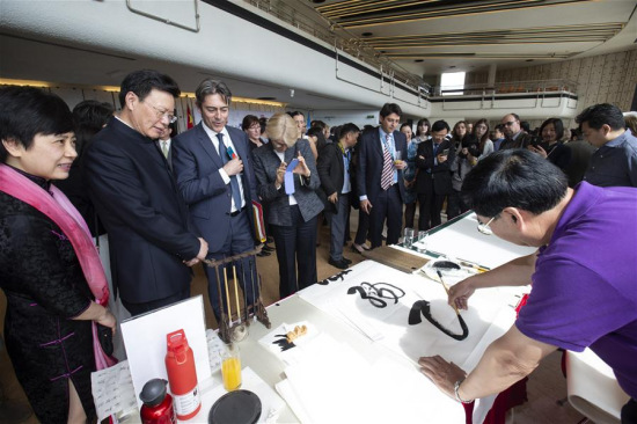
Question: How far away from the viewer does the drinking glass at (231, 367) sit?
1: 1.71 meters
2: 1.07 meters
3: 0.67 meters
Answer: 2

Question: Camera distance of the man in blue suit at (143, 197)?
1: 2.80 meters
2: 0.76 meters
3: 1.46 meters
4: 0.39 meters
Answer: 3

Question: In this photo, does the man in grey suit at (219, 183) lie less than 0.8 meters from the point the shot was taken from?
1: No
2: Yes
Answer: 1

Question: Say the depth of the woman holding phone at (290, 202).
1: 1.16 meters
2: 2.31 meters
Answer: 2

